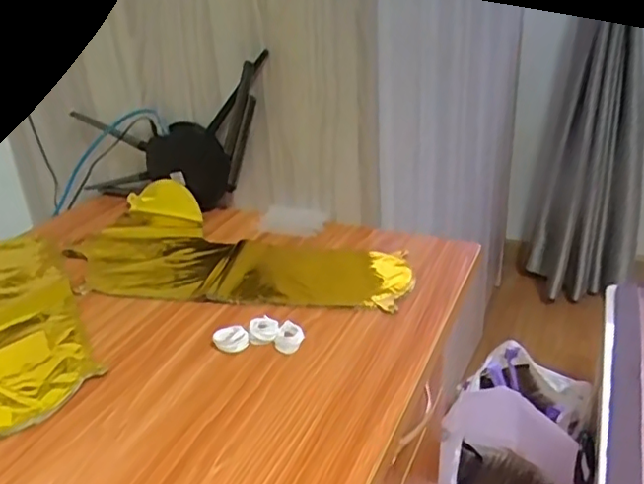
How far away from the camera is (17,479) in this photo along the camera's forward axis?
0.402 metres

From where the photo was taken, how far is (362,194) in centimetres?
73.2

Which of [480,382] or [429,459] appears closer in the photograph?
[429,459]

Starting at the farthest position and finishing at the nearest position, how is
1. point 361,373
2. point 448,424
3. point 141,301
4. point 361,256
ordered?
point 448,424
point 361,256
point 141,301
point 361,373

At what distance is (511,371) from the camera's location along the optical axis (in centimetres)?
123.3

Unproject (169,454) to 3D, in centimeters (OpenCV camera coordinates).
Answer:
(-10.6, 14.8, 42.1)

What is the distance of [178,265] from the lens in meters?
0.679

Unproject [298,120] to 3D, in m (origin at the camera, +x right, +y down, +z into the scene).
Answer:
(-0.028, -0.144, 0.713)

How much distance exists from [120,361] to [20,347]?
0.324 ft

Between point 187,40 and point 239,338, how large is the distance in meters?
0.393

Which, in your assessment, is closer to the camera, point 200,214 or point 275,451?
point 275,451

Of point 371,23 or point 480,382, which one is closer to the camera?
point 371,23

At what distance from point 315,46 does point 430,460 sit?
0.646 metres

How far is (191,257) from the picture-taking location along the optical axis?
696 mm

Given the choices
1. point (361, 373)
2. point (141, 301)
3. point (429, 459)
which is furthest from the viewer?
point (429, 459)

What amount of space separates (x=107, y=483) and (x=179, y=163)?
475mm

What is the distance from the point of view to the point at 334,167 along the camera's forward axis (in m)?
0.721

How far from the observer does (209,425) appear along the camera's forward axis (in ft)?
1.454

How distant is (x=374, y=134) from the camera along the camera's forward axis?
27.81 inches

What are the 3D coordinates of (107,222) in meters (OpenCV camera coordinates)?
(-0.267, -0.024, 0.755)

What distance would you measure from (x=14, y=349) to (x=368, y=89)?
440 mm

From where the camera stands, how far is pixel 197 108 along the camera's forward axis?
0.758m

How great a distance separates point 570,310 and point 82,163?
1.494 m
